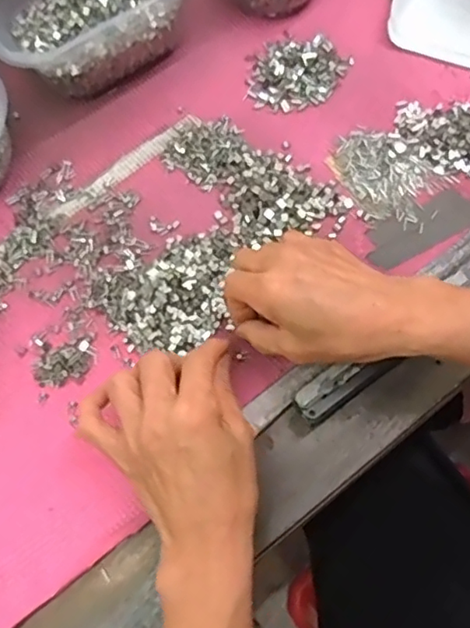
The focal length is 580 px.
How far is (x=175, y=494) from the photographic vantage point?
0.322m

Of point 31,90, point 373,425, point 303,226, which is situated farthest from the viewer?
point 31,90

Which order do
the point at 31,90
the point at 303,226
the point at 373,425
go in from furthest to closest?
the point at 31,90 > the point at 303,226 > the point at 373,425

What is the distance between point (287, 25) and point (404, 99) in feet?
0.414

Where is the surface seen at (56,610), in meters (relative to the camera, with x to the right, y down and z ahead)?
(-0.109, 0.182, 0.370)

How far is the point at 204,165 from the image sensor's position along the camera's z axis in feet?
1.499

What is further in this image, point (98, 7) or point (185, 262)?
point (98, 7)

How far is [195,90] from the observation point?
0.490 meters

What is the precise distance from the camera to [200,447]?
0.318 m

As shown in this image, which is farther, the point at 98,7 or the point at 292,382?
the point at 98,7

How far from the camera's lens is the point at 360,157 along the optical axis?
446 mm

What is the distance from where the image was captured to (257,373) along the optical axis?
399 mm

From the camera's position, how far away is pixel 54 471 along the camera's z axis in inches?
15.47

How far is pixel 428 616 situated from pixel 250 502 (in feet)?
0.958

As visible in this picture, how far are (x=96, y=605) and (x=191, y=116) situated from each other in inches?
14.31

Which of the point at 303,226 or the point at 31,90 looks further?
the point at 31,90

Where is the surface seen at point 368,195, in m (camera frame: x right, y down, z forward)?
(0.102, -0.090, 0.436)

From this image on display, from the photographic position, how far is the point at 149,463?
0.328 metres

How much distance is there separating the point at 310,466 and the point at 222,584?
10.3 cm

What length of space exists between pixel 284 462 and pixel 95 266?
0.648ft

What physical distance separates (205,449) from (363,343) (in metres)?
0.105

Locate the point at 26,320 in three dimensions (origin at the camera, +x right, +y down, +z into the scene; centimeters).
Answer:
(-14.9, 0.5, 43.2)

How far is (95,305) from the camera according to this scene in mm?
429
